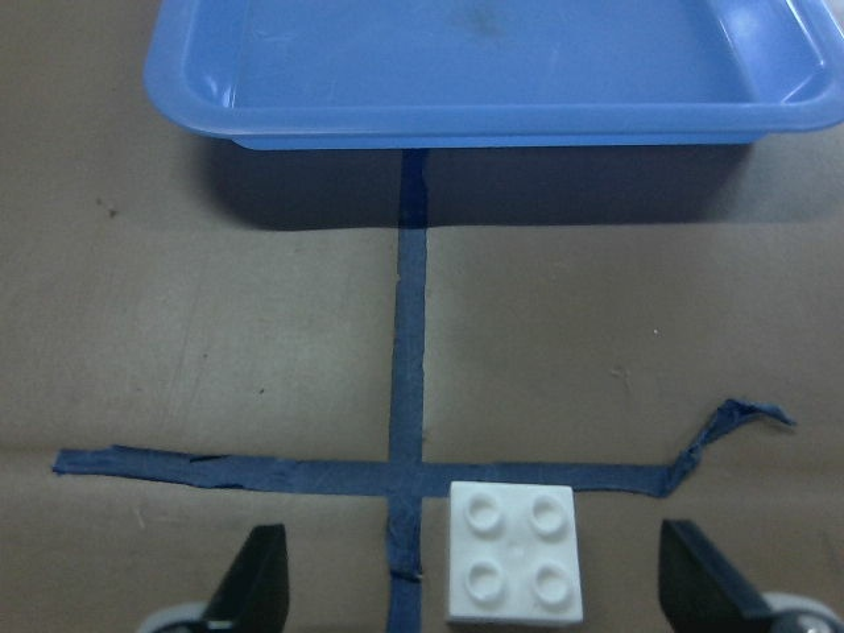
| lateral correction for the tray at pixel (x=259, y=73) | left: 3 in |
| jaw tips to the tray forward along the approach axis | 5 in |
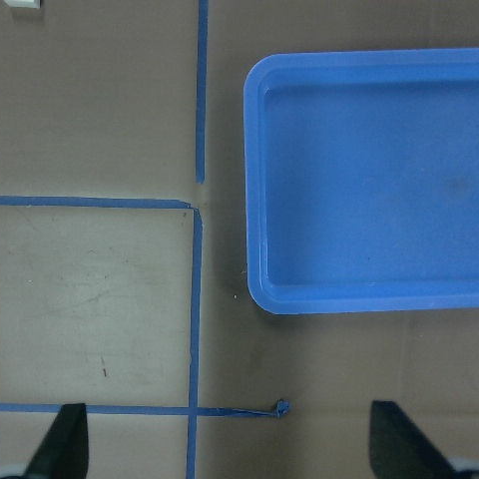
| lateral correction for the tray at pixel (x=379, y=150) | right: 7 in |
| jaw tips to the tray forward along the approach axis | 14 in |
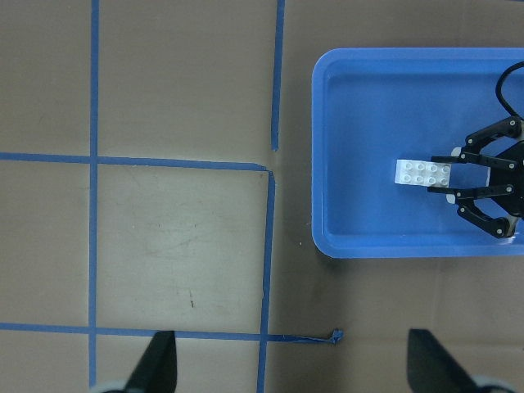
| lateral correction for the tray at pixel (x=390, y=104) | right: 6 in |
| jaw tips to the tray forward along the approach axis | 14 in |
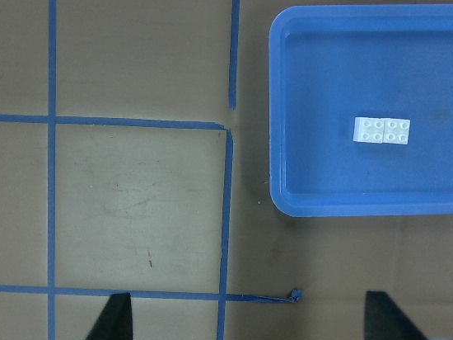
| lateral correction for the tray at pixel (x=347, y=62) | right: 6 in |
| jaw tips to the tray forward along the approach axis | 15 in |
